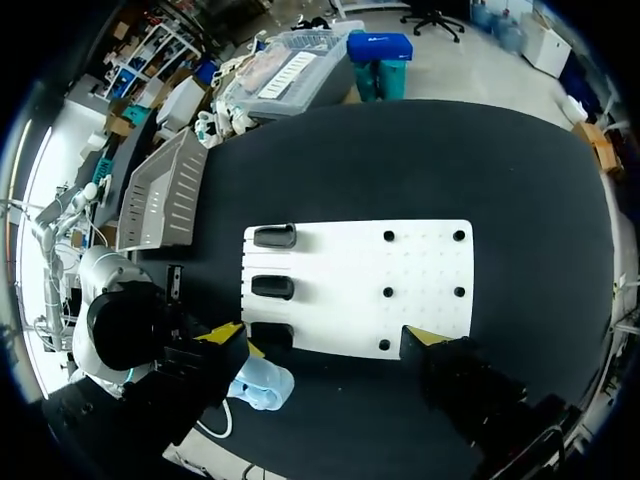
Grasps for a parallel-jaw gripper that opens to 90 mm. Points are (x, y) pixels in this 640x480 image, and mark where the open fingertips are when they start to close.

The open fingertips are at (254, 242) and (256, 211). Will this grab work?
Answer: No

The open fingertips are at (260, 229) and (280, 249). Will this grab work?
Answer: No

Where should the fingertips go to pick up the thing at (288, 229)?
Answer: [[280, 258], [283, 220]]

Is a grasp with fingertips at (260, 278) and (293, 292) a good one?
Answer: No

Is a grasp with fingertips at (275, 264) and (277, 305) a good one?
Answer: Yes

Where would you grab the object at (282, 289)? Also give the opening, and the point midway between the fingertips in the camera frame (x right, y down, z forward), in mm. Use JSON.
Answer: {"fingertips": [[280, 266], [280, 304]], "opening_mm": 48, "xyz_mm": [-55, 43, 255]}

